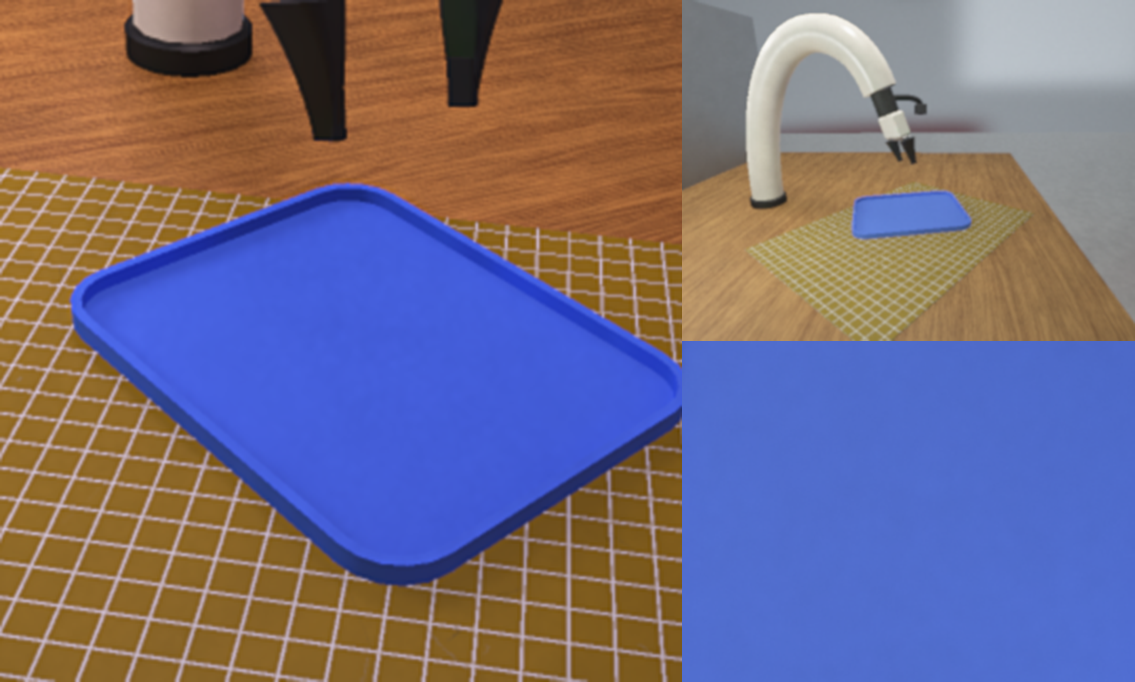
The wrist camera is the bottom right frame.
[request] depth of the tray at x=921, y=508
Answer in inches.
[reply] Roughly 8.7 in.
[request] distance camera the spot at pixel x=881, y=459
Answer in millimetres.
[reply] It's about 218 mm away.
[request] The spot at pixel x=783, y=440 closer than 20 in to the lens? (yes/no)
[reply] Yes.
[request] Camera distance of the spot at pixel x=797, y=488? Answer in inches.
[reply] I'd estimate 8.4 in.
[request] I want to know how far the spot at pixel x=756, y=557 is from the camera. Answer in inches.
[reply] Estimated at 8.4 in.
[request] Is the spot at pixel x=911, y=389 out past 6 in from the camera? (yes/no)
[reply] Yes.
